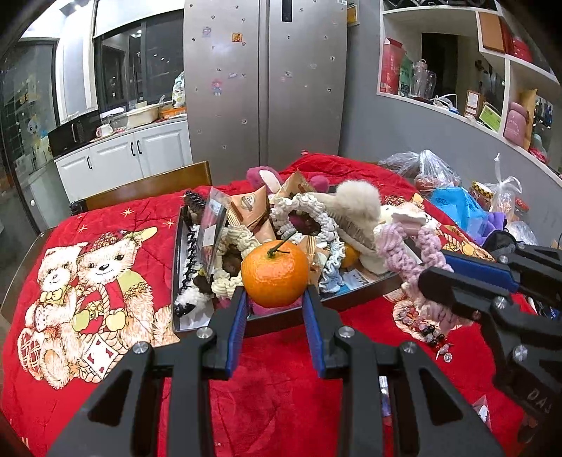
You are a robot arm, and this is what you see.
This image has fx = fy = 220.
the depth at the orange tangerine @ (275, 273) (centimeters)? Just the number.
10.5

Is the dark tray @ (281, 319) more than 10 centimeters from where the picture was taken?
Yes

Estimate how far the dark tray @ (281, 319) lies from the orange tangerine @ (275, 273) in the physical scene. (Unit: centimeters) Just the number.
10.1

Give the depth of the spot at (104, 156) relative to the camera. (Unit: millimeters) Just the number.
1191

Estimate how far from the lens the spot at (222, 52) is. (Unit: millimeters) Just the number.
755

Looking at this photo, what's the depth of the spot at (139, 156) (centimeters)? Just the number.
130.9

